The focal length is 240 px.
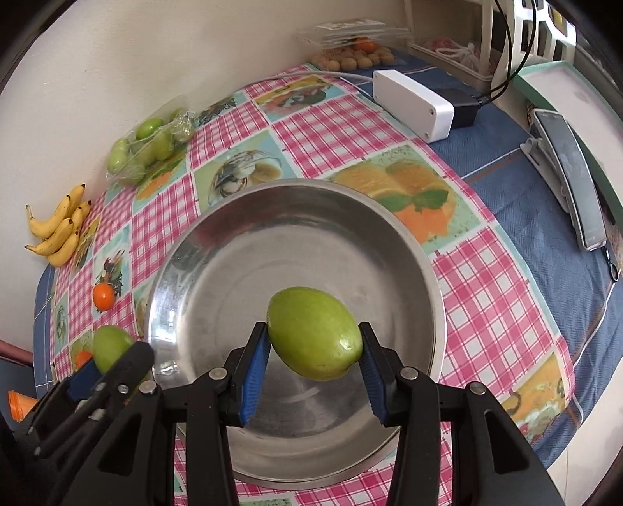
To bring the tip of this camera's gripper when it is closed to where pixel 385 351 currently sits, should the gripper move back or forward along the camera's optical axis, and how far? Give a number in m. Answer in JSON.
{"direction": "back", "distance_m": 0.040}

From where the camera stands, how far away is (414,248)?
0.141m

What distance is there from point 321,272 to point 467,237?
0.125 m

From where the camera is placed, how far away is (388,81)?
0.666 ft

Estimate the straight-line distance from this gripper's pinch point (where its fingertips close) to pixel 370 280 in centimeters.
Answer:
6.6

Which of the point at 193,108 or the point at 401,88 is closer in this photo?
the point at 401,88

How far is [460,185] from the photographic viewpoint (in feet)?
0.597

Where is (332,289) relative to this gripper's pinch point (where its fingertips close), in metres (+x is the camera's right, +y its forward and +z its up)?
(0.015, 0.050, 0.020)

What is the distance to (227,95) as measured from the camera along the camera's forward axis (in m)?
0.353

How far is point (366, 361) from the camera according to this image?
9.2cm

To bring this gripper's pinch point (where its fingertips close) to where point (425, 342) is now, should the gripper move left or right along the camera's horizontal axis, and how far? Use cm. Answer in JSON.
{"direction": "right", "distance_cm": 6.8}

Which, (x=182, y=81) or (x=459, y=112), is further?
(x=182, y=81)

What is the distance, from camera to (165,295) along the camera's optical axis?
18.7 centimetres

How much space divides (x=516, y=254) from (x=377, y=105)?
238 millimetres

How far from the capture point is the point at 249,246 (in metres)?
0.208

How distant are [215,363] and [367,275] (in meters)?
0.143

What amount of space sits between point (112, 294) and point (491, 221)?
42.9cm

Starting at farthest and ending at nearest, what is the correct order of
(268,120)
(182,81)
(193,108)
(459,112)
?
(193,108) > (182,81) > (268,120) > (459,112)

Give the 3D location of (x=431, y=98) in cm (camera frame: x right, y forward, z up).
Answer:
(12.1, 17.2, 17.0)

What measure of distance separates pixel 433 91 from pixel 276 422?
1.191 feet

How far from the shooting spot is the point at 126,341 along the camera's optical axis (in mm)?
112

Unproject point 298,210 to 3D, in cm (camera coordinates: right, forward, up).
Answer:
(-1.0, 19.5, 4.8)

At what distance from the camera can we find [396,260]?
6.11 inches

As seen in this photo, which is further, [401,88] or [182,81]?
[182,81]

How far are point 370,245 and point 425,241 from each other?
0.155 ft

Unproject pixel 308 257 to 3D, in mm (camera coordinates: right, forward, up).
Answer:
(-1, 192, 8)

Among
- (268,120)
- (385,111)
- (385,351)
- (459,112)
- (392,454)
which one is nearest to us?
(385,351)
